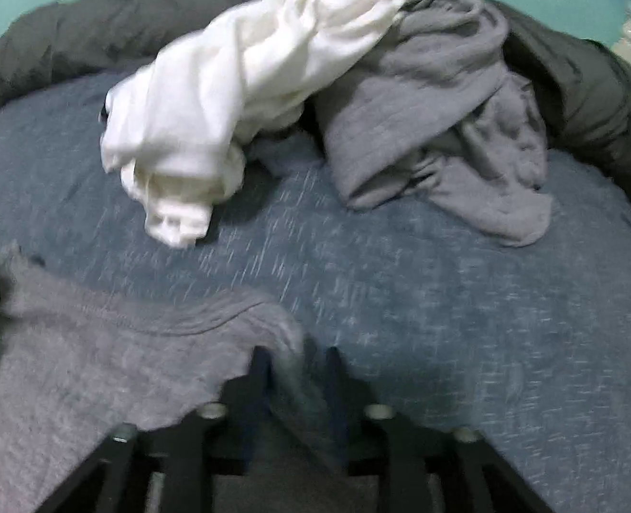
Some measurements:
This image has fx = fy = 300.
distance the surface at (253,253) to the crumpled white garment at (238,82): 10.2 centimeters
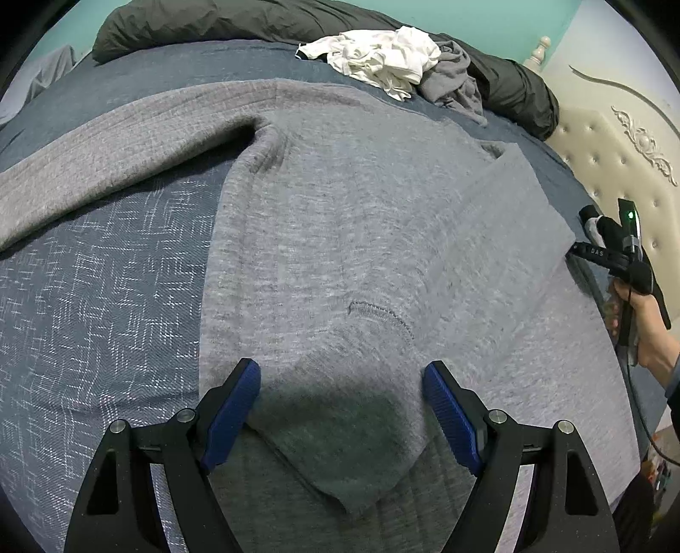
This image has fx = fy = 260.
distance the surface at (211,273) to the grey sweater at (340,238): 7.6 centimeters
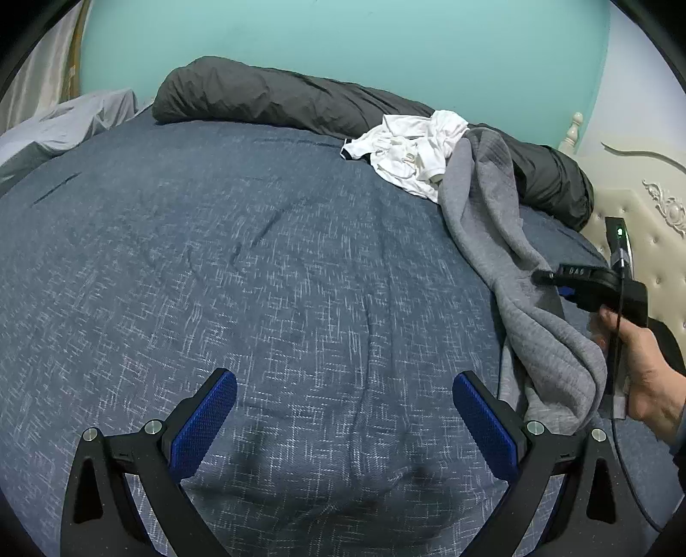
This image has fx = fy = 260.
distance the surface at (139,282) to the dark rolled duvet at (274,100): 66.9 centimeters
